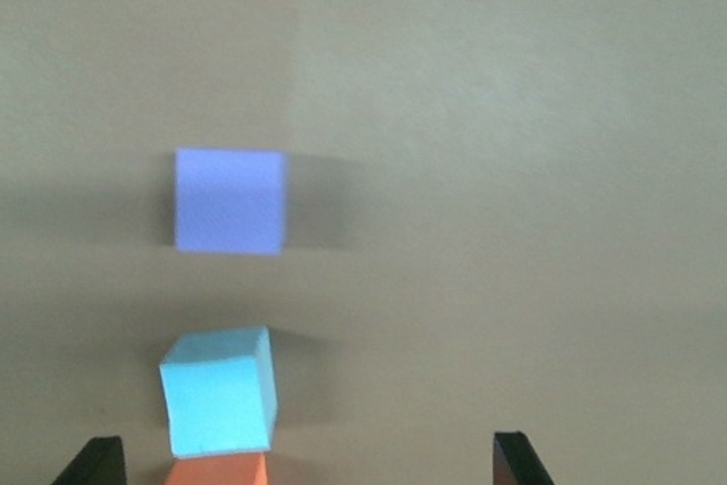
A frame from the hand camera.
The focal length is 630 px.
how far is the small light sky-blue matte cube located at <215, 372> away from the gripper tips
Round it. 22 centimetres in a straight line.
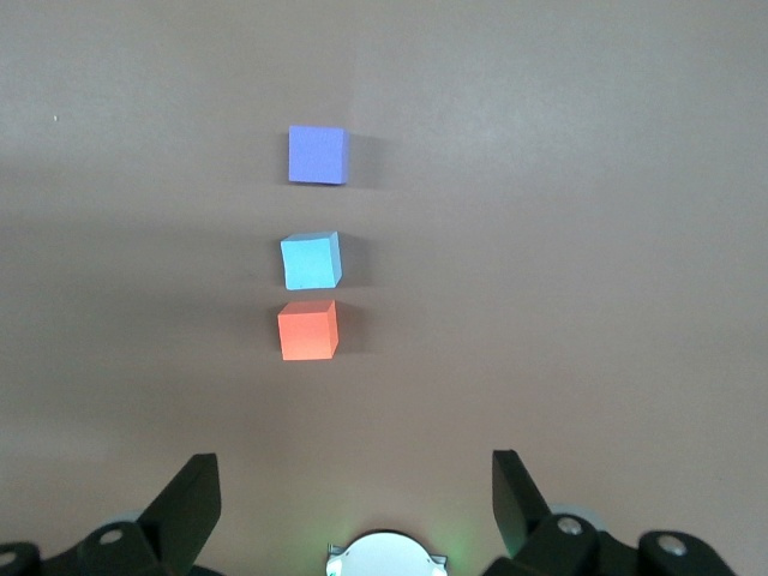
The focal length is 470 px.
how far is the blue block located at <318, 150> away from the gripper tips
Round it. 42 centimetres in a straight line.
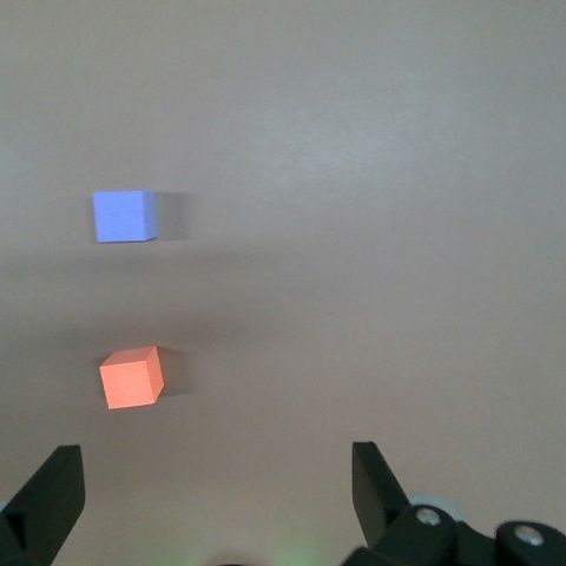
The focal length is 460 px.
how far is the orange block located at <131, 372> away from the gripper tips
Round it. 45 centimetres in a straight line.
